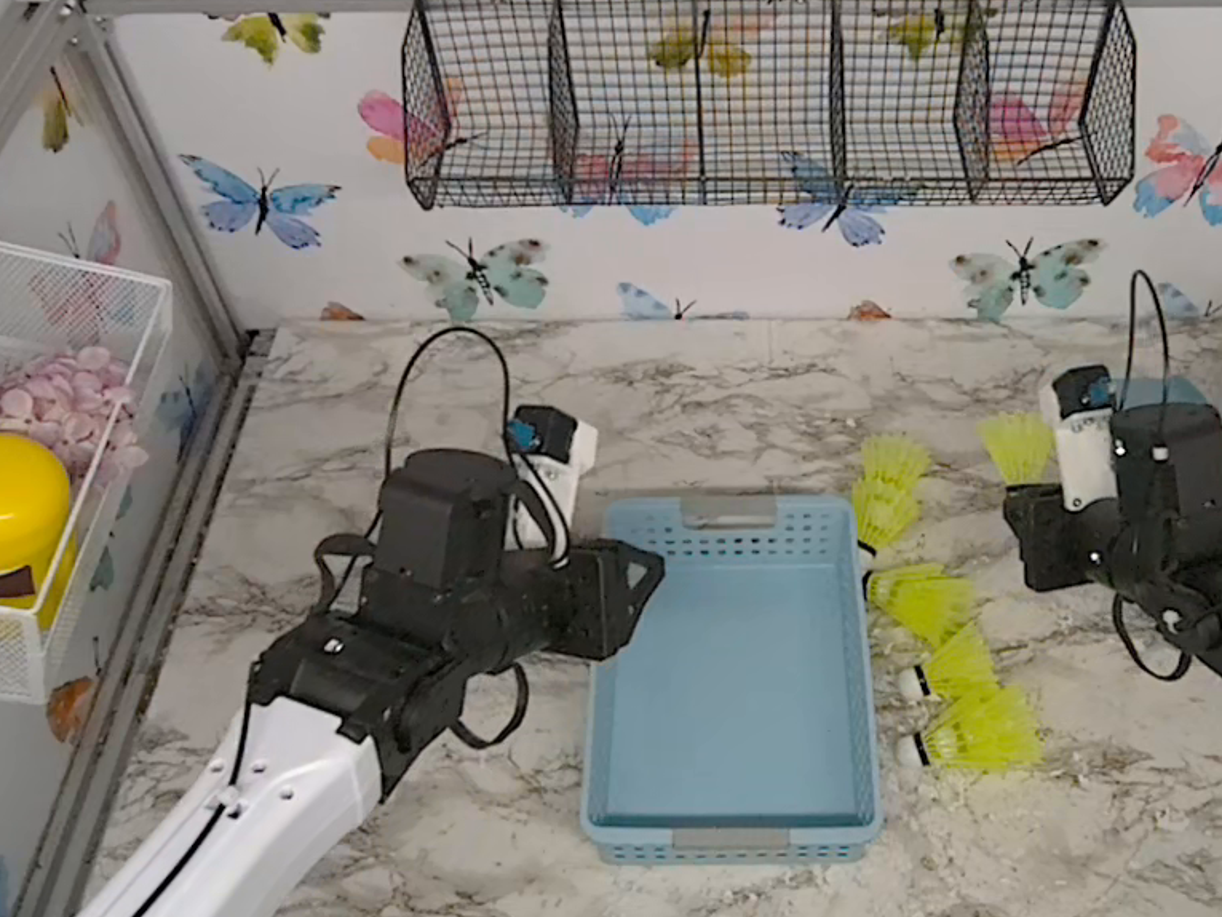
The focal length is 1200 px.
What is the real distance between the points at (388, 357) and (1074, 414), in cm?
72.6
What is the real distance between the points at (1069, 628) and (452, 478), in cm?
60.6
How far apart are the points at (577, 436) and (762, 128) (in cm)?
42.7
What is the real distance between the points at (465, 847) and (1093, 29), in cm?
80.3
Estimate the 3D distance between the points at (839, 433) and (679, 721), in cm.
34.0
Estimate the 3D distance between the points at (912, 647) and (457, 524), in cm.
51.5
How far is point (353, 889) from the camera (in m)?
0.884
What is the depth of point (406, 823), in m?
0.918
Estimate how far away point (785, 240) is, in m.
1.181
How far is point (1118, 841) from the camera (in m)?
0.905
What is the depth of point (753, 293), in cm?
123.6
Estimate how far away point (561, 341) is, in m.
1.245
